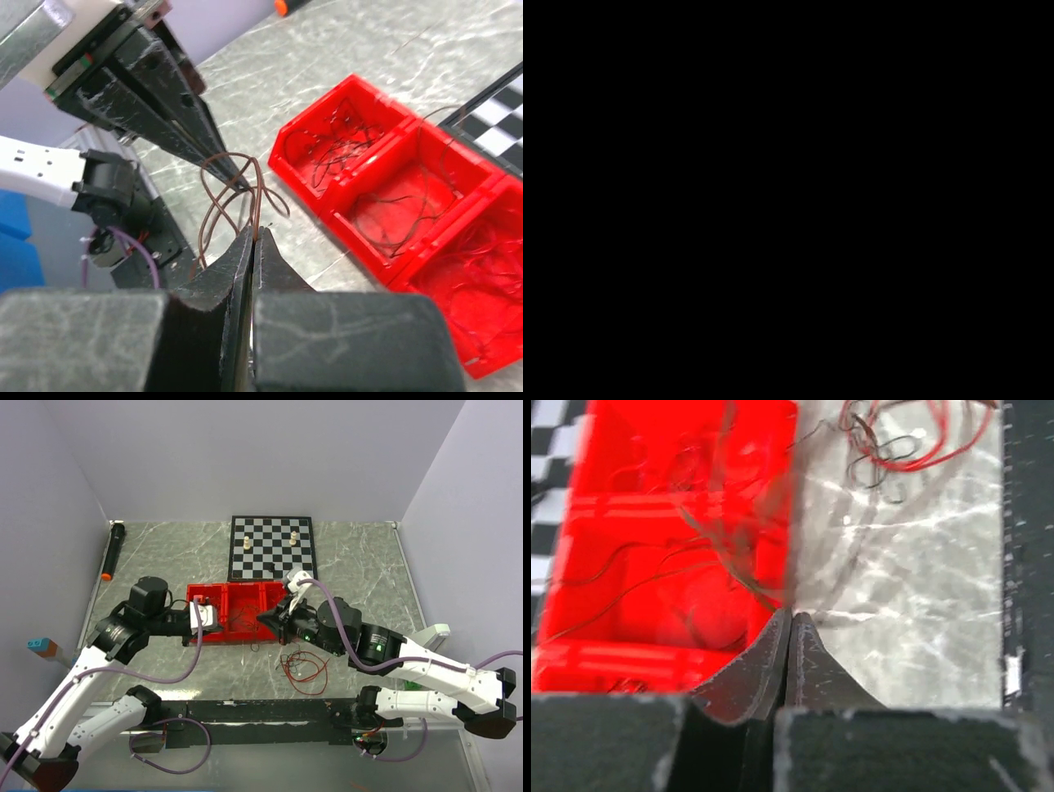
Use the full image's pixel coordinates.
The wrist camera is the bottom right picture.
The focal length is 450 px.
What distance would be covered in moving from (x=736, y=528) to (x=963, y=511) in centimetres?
19.4

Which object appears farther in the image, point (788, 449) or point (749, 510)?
point (788, 449)

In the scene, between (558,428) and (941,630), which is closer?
(941,630)

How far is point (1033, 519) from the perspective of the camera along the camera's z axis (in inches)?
14.34

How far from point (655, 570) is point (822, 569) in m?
0.16

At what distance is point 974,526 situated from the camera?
37.6cm

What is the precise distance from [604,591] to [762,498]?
0.544 ft

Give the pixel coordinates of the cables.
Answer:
(868, 436)

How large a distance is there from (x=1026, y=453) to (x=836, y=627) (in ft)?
0.73

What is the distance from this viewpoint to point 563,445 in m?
0.47

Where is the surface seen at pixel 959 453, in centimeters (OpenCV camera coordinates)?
(15.0, -12.7, 39.1)

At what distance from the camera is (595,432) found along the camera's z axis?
394 millimetres

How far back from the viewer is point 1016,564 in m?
0.36

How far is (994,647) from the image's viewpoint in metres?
0.35

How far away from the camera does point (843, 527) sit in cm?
40.3

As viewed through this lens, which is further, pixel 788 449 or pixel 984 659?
pixel 788 449

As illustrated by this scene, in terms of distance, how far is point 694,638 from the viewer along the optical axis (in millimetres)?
411

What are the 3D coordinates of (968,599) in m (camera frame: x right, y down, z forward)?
(0.145, 0.003, 0.366)
